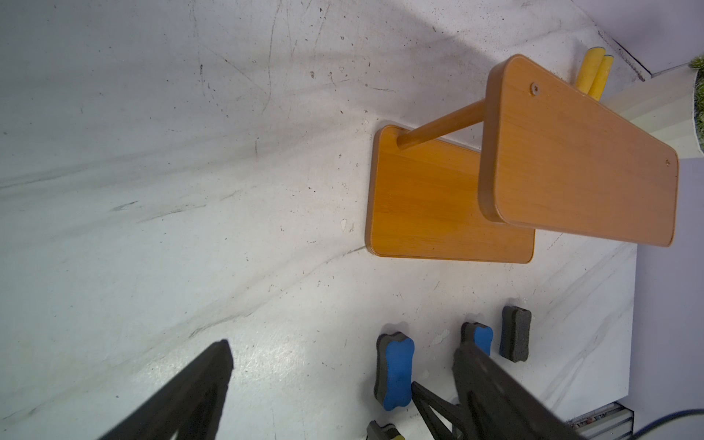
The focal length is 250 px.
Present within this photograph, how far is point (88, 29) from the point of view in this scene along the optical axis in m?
0.18

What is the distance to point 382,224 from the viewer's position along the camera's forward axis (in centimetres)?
27.0

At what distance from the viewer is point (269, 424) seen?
0.23 meters

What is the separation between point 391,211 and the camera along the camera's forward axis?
0.28 metres

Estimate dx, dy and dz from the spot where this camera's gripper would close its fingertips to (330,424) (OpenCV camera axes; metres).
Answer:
(-0.016, 0.152, 0.162)

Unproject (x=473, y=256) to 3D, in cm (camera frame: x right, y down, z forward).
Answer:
(16.9, 4.9, 33.0)

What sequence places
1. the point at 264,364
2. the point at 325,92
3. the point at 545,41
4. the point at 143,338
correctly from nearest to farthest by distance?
the point at 143,338
the point at 264,364
the point at 325,92
the point at 545,41

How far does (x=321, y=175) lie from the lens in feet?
0.82

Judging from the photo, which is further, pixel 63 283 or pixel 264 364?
pixel 264 364

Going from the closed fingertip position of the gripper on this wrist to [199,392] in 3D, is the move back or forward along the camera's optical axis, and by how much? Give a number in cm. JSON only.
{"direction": "back", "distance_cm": 2.0}

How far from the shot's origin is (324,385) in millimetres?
254

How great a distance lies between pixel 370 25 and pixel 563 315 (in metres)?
0.54

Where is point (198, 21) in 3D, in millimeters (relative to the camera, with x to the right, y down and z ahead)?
(-122, -151, 204)

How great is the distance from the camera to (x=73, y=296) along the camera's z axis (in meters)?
0.17

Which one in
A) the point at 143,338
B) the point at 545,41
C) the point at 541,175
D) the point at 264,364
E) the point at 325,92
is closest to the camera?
the point at 541,175

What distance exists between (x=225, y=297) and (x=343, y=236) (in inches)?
4.77

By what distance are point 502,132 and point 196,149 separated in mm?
223

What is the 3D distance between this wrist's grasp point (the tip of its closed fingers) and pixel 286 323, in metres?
0.16

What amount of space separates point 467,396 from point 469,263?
0.905 ft

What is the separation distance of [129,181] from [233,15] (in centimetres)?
15.7

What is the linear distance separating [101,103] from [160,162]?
52 millimetres

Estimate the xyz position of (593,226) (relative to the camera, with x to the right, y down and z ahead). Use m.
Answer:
(0.188, 0.007, 0.188)

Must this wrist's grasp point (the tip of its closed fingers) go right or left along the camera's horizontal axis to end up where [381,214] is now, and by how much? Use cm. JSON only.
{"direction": "right", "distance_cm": 3.8}

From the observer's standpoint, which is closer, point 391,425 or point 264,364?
point 264,364

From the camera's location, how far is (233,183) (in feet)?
0.71

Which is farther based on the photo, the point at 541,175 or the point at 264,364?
the point at 264,364

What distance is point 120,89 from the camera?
0.18m
